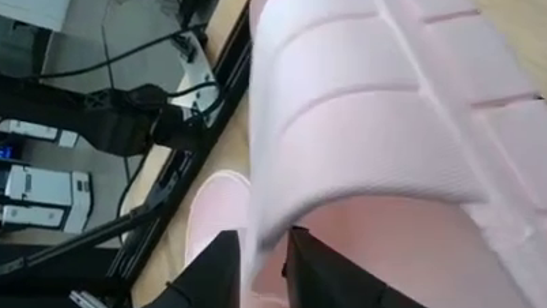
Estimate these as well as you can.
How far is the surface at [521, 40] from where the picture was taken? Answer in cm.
That's 31.1cm.
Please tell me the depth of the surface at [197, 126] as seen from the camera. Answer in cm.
That's 62.4cm.
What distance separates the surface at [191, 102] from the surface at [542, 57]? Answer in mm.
The distance is about 453mm.
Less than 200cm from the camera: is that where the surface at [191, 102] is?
yes
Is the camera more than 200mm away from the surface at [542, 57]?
yes
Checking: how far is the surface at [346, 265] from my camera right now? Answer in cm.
That's 8.5cm.
